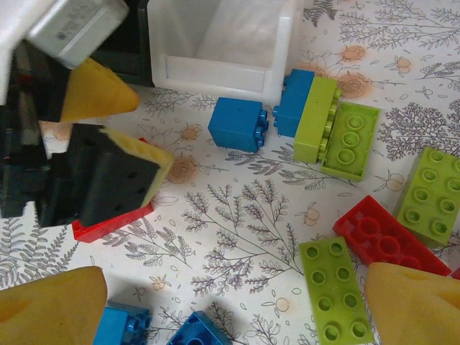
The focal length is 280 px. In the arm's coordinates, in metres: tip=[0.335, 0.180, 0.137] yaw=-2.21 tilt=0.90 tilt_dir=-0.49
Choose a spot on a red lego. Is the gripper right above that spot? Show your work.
Red lego: pixel (374, 235)
Spot straight below the gripper: (266, 293)
Error right in the picture ≈ 0.076 m
Error up in the picture ≈ 0.032 m
Picture right, in the arm's axes = (cos(yaw), sin(yaw)) = (cos(-2.21), sin(-2.21)) = (-0.597, -0.803)
Picture up, in the arm's axes = (-sin(yaw), cos(yaw)) = (0.803, -0.597)
Move = error right × picture right + error up × picture up = 0.076 × (-0.597, -0.803) + 0.032 × (0.803, -0.597) = (-0.020, -0.080) m
Target = tip + move = (0.335, 0.180) + (-0.020, -0.080) = (0.315, 0.100) m
Length of the move = √((-0.020)² + (-0.080)²) = 0.082 m
Lined up (within 0.02 m)? 0.082 ≥ 0.02, so no
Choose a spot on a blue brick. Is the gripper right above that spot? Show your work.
Blue brick: pixel (238, 123)
Spot straight below the gripper: (266, 293)
Error right in the picture ≈ -0.010 m
Error up in the picture ≈ 0.124 m
Picture right, in the arm's axes = (cos(yaw), sin(yaw)) = (cos(-2.21), sin(-2.21)) = (-0.597, -0.803)
Picture up, in the arm's axes = (-sin(yaw), cos(yaw)) = (0.803, -0.597)
Move = error right × picture right + error up × picture up = -0.010 × (-0.597, -0.803) + 0.124 × (0.803, -0.597) = (0.106, -0.066) m
Target = tip + move = (0.335, 0.180) + (0.106, -0.066) = (0.441, 0.114) m
Length of the move = √(0.106² + (-0.066)²) = 0.125 m
Lined up (within 0.02 m)? 0.125 ≥ 0.02, so no
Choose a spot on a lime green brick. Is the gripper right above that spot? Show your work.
Lime green brick: pixel (427, 208)
Spot straight below the gripper: (266, 293)
Error right in the picture ≈ 0.113 m
Error up in the picture ≈ 0.048 m
Picture right, in the arm's axes = (cos(yaw), sin(yaw)) = (cos(-2.21), sin(-2.21)) = (-0.597, -0.803)
Picture up, in the arm's axes = (-sin(yaw), cos(yaw)) = (0.803, -0.597)
Move = error right × picture right + error up × picture up = 0.113 × (-0.597, -0.803) + 0.048 × (0.803, -0.597) = (-0.029, -0.119) m
Target = tip + move = (0.335, 0.180) + (-0.029, -0.119) = (0.306, 0.061) m
Length of the move = √((-0.029)² + (-0.119)²) = 0.122 m
Lined up (within 0.02 m)? 0.122 ≥ 0.02, so no
